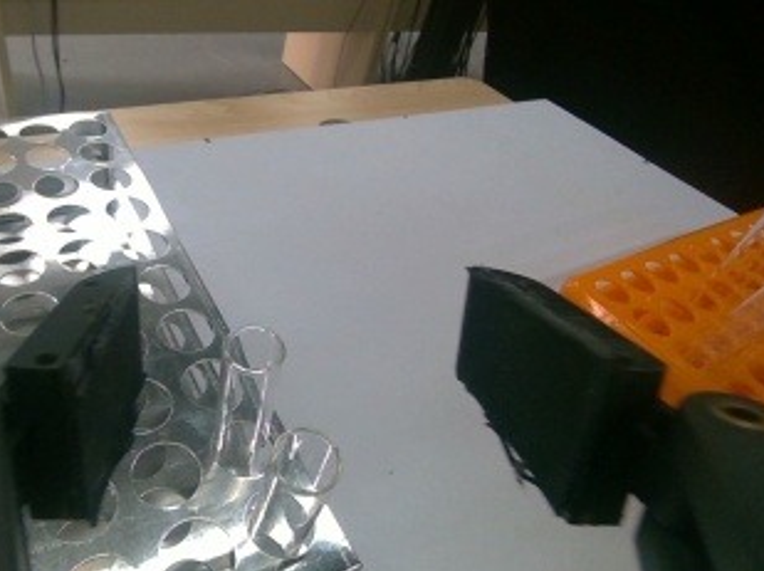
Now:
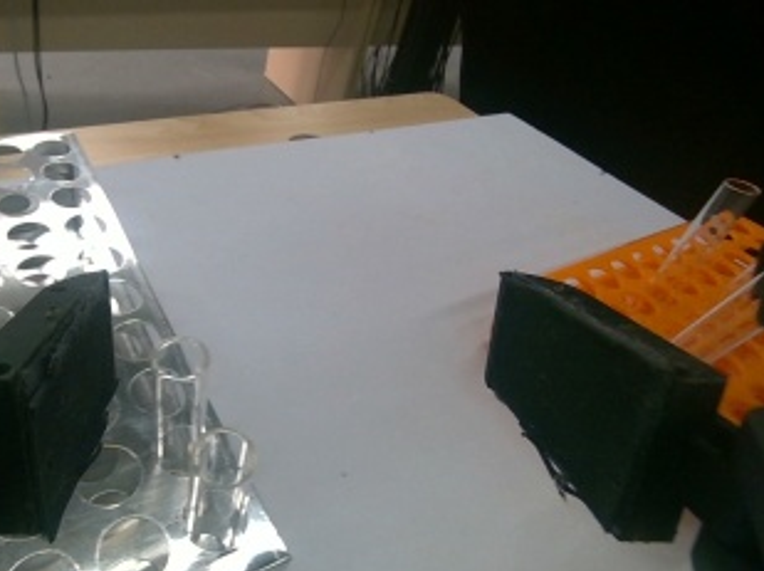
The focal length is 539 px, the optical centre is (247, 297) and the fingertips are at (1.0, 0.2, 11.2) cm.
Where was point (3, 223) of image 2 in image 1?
[43, 205]
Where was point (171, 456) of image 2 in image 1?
[228, 453]
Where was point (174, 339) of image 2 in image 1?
[228, 330]
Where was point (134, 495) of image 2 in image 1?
[194, 497]
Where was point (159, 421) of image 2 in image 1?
[223, 418]
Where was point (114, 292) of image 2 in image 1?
[158, 282]
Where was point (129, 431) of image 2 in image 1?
[185, 426]
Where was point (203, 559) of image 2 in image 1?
[269, 566]
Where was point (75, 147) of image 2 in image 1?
[111, 127]
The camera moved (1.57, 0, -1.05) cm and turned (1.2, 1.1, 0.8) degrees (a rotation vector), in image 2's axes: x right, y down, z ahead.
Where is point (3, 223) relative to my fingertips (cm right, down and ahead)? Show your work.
In image 1: (43, 205)
Lens distortion: small
Corrected for the turn = (43, 205) rotated by (-1.2, -1.1, -0.8) degrees = (31, 219)
Disparity in x = 31 - 3 = 28 px
Pixels from centre = 31 - 247 = -216 px
Depth = (focal length * move right - pixels from centre * move ahead) / disparity = (539 * 1.57 - (-216) * (-1.05)) / 28 = (846.23 - 226.8) / 28 = 619.43 / 28 = 22.1 cm
Right of the camera = (x - centre x) * depth / focal length = (3 - 247) * 22.1 / 539 = -10.0 cm
Down from the camera = (y - centre y) * depth / focal length = (223 - 297) * 22.1 / 539 = -3.0 cm
From the fingertips = (right, down, depth) - fingertips = (-10.0, -3.0, 22.1) - (1.0, 0.2, 11.2) = (-11.0, -3.2, 10.9) cm
Between the fingers? no
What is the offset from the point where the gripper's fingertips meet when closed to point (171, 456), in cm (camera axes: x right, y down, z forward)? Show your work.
In image 1: (228, 453)
Lens distortion: small
Corrected for the turn = (228, 453) rotated by (-1.2, -1.1, -0.8) degrees = (220, 466)
Disparity in x = 220 - 171 = 49 px
Pixels from centre = 220 - 247 = -27 px
Depth = (focal length * move right - pixels from centre * move ahead) / disparity = (539 * 1.57 - (-27) * (-1.05)) / 49 = (846.23 - 28.35) / 49 = 817.88 / 49 = 16.7 cm
Right of the camera = (x - centre x) * depth / focal length = (171 - 247) * 16.7 / 539 = -2.4 cm
Down from the camera = (y - centre y) * depth / focal length = (456 - 297) * 16.7 / 539 = 4.9 cm
From the fingertips = (right, down, depth) - fingertips = (-2.4, 4.9, 16.7) - (1.0, 0.2, 11.2) = (-3.4, 4.7, 5.5) cm
Between the fingers? no
